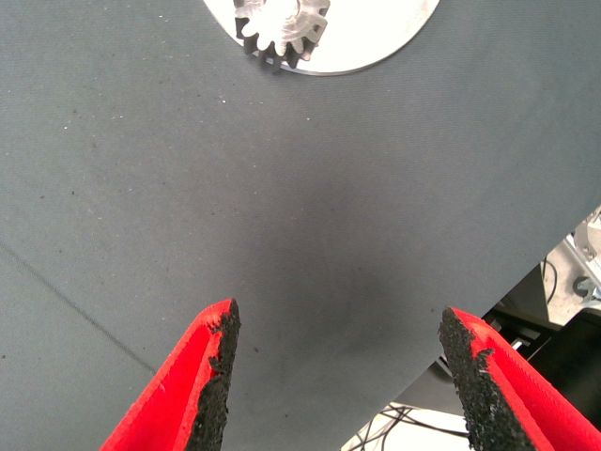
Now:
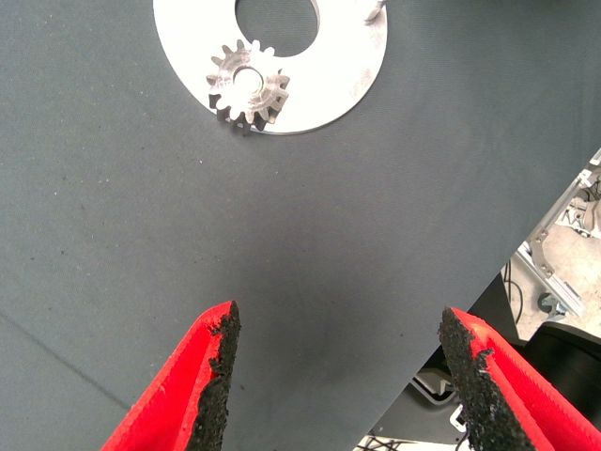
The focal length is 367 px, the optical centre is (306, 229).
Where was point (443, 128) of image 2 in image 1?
[507, 78]
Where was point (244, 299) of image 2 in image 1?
[263, 257]
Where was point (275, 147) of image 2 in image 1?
[309, 90]
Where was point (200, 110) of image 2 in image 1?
[226, 40]
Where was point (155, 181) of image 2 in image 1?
[173, 121]
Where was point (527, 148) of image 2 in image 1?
out of view
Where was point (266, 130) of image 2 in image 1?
[299, 68]
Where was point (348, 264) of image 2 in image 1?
[381, 228]
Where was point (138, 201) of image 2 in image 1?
[154, 142]
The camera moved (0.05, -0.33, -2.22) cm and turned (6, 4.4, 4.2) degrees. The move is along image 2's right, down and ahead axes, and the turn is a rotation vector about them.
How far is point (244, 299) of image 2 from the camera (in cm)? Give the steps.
Same point in image 1: (263, 257)
Lens distortion: small
With the camera's turn undone = (263, 257) rotated by (-6, -4.4, -4.2) degrees = (237, 301)
Disparity in x = 237 − 244 = -7 px, too small to triangulate
Estimated depth ≈ 21.7 cm
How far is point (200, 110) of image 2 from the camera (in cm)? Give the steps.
Same point in image 1: (226, 40)
Lens distortion: small
With the camera's turn undone = (226, 40) rotated by (-6, -4.4, -4.2) degrees = (188, 90)
Disparity in y = 90 − 110 = -20 px
Pixels from centre = 90 − 229 = -139 px
Depth = (focal length × move down − pixels from centre × move ahead) ÷ disparity = (367 × (-0.33) − (-139) × (-2.22)) ÷ (-20) = (-121.11 − 308.58) ÷ (-20) = -429.69 ÷ (-20) = 21.5 cm
